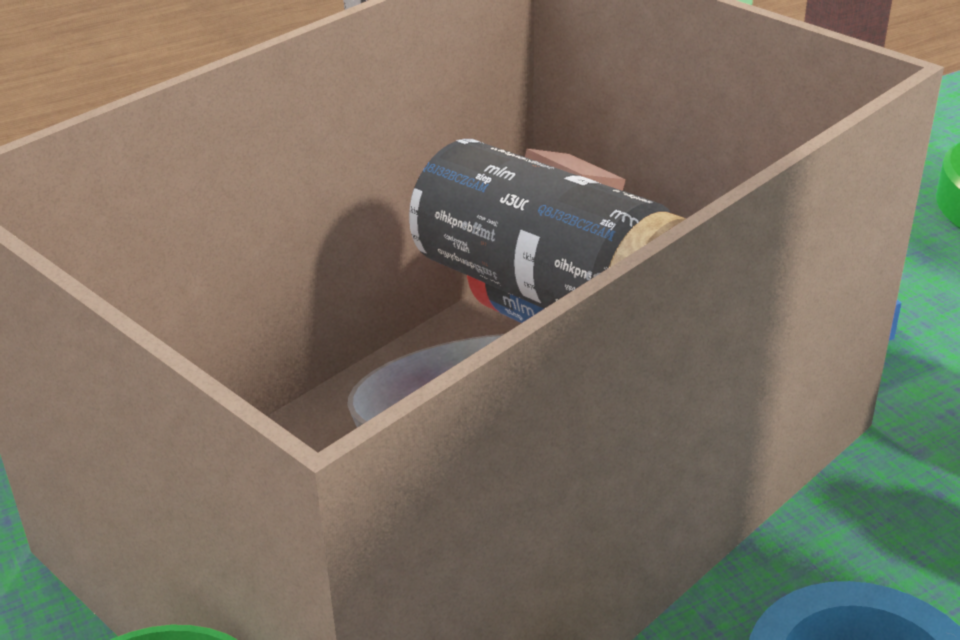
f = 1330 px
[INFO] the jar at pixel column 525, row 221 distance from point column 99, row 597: 269 mm.
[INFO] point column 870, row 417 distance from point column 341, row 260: 310 mm.
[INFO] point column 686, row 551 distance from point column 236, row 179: 289 mm.
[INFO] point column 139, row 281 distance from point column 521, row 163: 197 mm.
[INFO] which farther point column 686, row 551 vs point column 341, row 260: Point column 341, row 260.
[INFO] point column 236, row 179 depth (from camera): 671 mm.
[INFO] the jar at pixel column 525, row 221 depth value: 623 mm.
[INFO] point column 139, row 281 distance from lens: 653 mm.
